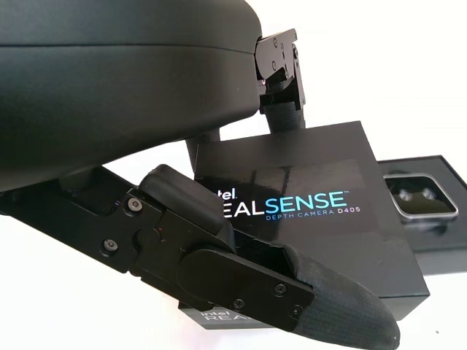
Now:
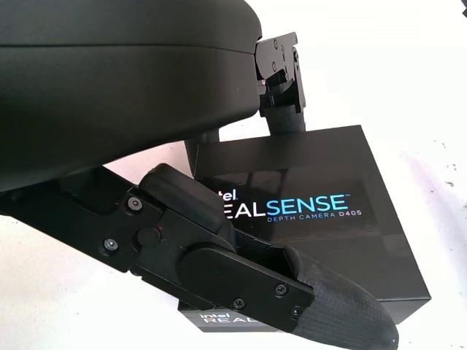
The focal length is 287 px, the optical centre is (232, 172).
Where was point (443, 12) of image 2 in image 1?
[455, 34]
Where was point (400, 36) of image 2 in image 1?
[429, 56]
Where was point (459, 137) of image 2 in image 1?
out of view
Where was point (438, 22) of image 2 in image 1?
[455, 41]
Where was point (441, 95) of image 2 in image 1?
out of view
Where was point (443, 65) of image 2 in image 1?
out of view
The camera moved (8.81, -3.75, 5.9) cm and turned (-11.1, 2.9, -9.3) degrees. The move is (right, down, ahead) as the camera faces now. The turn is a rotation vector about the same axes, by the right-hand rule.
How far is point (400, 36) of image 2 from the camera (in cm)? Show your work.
Same point in image 1: (429, 56)
Lens distortion: small
Without the rotation = (429, 56) rotated by (11.1, -2.9, 9.3) degrees = (446, 27)
Parallax in x = 446 - 400 = 46 px
Pixels from centre = 446 - 232 = 214 px
Depth = (focal length · move right - pixels from centre · move ahead) / parallax = (287 · 8.81 - 214 · 5.9) / 46 = (2528.47 - 1262.6) / 46 = 1265.87 / 46 = 27.5 cm
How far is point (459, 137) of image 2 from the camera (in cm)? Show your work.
Same point in image 1: out of view, so can't triangulate
Depth by eye ≈ 21.9 cm
